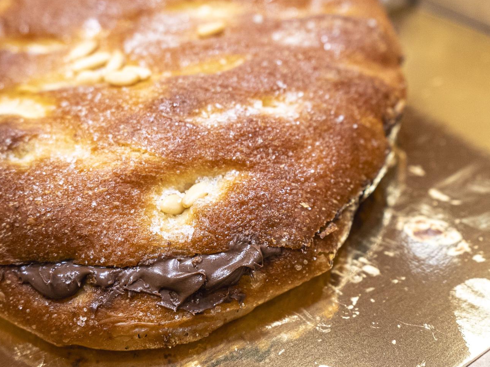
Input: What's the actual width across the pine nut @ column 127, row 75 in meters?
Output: approximately 0.006 m
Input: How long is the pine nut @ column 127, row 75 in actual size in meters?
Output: approximately 0.014 m
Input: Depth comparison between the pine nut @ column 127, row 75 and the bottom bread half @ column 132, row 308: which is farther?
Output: the pine nut
